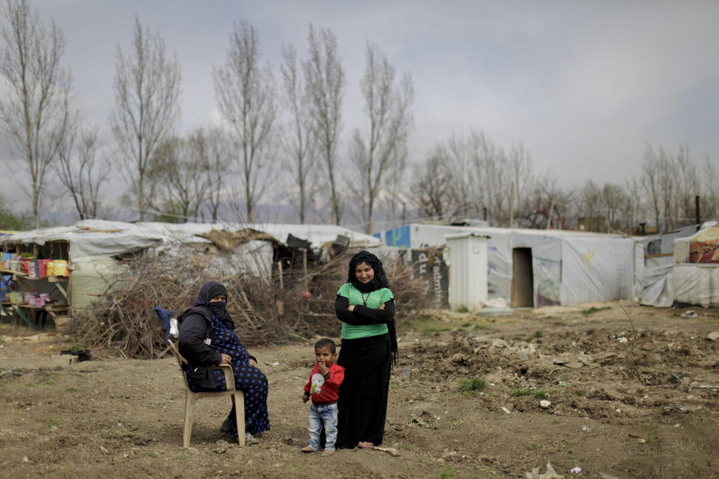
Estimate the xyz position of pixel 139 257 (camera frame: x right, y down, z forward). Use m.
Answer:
(-4.87, 0.41, 10.95)

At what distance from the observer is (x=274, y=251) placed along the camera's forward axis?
13.1 m

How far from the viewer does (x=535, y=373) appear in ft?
20.6

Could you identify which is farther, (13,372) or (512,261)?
(512,261)

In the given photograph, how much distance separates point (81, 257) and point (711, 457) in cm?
1124

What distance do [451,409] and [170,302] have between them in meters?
5.81

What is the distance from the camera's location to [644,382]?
580cm

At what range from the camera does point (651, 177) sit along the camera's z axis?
3186 cm

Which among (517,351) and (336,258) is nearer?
(517,351)

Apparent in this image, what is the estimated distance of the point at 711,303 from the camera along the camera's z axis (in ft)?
39.6

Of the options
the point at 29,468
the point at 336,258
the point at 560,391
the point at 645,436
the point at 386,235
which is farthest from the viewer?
the point at 386,235

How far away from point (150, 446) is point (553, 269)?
1511 cm

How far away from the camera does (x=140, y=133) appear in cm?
2302

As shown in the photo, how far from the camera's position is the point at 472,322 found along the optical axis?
1289 centimetres

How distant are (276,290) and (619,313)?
941 cm

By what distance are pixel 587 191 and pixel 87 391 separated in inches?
1456

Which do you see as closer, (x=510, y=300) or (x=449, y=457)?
(x=449, y=457)

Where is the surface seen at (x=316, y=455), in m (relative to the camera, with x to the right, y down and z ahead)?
(-0.32, 1.63, 3.72)

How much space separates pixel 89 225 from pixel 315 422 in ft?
35.0

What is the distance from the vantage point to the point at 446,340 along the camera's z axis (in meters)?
9.62

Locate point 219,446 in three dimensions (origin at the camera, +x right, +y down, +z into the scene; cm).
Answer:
(-110, 161, 386)

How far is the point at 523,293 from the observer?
18.8m

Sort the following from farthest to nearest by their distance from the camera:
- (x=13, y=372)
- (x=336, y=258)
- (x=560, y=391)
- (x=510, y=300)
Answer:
(x=510, y=300)
(x=336, y=258)
(x=13, y=372)
(x=560, y=391)
